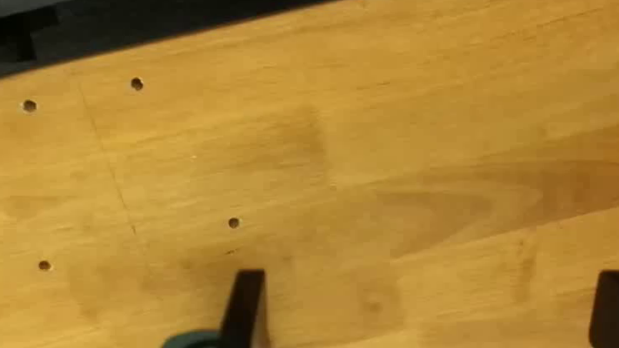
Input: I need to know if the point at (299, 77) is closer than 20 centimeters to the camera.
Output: No
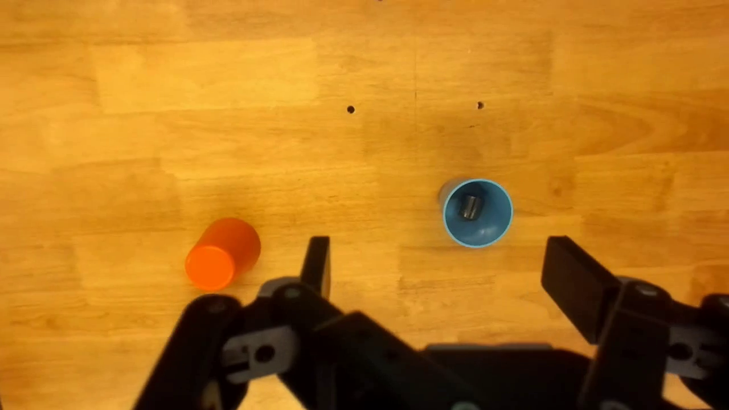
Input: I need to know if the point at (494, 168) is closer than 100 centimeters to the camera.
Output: Yes
